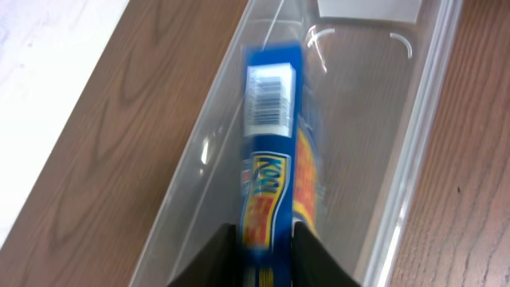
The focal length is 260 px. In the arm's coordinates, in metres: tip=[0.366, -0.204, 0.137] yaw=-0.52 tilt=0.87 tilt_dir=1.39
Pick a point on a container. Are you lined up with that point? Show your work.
Container: pixel (376, 59)
Spot straight below the gripper: (315, 237)
Offset right in the image ≈ 0.069 m
Offset up in the image ≈ 0.163 m
Image right, in the arm's axes = (cos(yaw), sin(yaw)) = (cos(-0.52), sin(-0.52)) = (0.868, -0.497)
Image up, in the arm's axes = (-sin(yaw), cos(yaw)) = (0.497, 0.868)
Move = offset right * image right + offset up * image up = 0.069 * (0.868, -0.497) + 0.163 * (0.497, 0.868) = (0.141, 0.107) m
Goal = tip + move = (0.366, -0.204) + (0.141, 0.107) = (0.507, -0.097) m
Length of the move = sqrt(0.141^2 + 0.107^2) = 0.177 m
Lined up (within 0.02 m)? 0.177 >= 0.02, so no
